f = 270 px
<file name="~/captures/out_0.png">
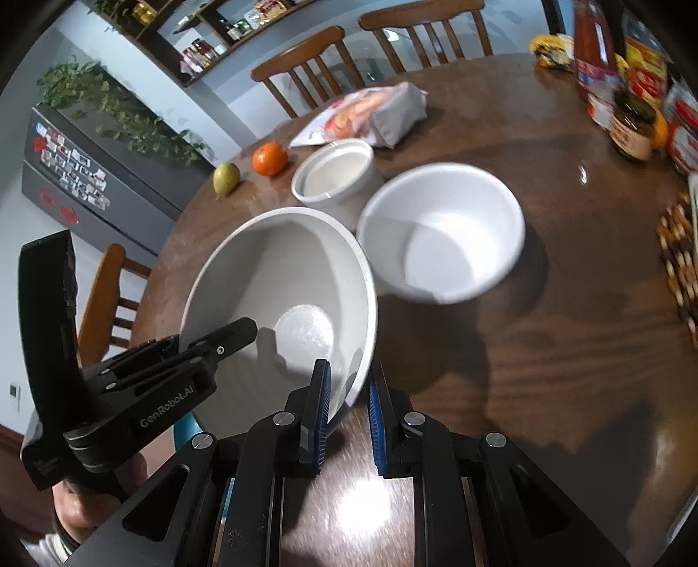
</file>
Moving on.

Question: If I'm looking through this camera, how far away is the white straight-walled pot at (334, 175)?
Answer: It's roughly 26.0cm from the lens.

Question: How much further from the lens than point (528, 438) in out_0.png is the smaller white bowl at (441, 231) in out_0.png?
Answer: Approximately 8.7cm.

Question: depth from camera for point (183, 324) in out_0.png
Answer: Depth: 16.5cm.

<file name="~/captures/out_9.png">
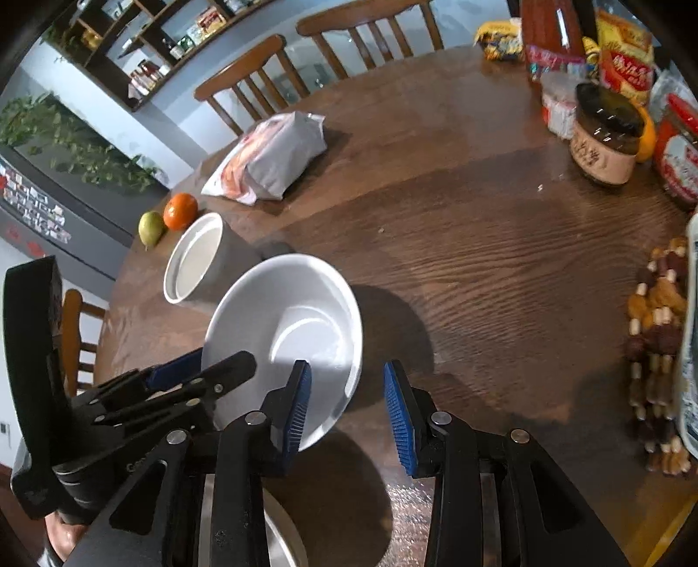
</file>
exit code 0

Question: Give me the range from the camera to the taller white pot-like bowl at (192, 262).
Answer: Around 22.6cm.

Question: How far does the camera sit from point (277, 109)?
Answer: Somewhere near 91.7cm.

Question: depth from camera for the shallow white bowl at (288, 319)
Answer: The camera is 19.2cm from the shallow white bowl at (288, 319).

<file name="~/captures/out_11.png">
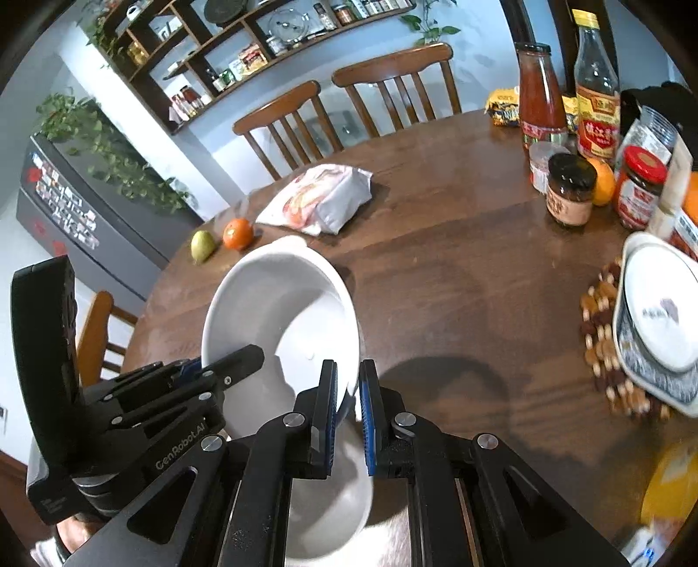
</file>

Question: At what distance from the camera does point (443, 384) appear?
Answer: I'd say 21.2cm.

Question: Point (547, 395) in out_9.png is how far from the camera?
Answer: Looks like 11.0cm.

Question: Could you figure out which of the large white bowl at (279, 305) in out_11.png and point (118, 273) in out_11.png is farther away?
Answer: That's point (118, 273) in out_11.png.

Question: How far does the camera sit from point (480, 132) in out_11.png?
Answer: 38.3cm.

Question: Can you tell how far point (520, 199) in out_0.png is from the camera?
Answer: I'd estimate 19.4cm.

